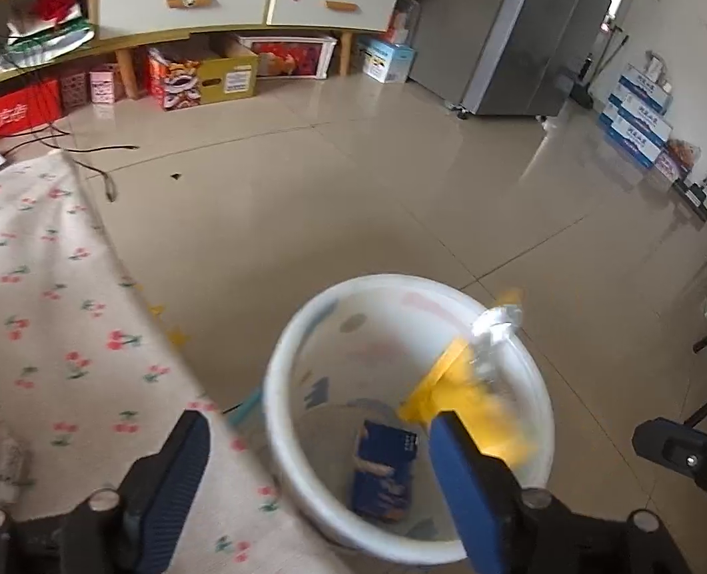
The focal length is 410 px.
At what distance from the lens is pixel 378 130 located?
43.77 inches

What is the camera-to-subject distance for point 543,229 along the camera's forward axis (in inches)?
40.58

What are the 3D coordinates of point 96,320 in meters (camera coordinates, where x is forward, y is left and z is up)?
(0.193, 0.141, -0.017)

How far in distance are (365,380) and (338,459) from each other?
79 millimetres

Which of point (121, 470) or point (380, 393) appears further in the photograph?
point (380, 393)

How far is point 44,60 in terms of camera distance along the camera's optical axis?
24.31 inches

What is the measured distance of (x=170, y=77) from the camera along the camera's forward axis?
0.863 meters

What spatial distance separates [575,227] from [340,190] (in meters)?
0.741

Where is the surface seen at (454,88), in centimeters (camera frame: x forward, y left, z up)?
(134.3, -37.5, 72.3)

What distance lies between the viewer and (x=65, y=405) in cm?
15.6

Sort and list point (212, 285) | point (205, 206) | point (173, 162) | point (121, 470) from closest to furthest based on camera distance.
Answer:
1. point (121, 470)
2. point (212, 285)
3. point (205, 206)
4. point (173, 162)

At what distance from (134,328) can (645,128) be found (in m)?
2.952

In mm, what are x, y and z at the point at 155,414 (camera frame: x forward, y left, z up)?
(173, 94, -60)

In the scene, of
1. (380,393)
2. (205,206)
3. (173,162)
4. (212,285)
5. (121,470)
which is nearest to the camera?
(121,470)

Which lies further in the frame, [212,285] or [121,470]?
[212,285]

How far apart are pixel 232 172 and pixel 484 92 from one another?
0.954m

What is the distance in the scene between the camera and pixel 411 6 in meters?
1.243

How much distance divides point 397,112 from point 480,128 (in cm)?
34.2

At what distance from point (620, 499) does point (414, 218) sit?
711 millimetres

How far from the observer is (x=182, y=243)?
0.650 metres

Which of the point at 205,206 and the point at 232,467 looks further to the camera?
the point at 205,206

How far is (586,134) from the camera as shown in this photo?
1.980 m

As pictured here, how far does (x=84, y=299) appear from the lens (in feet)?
0.654
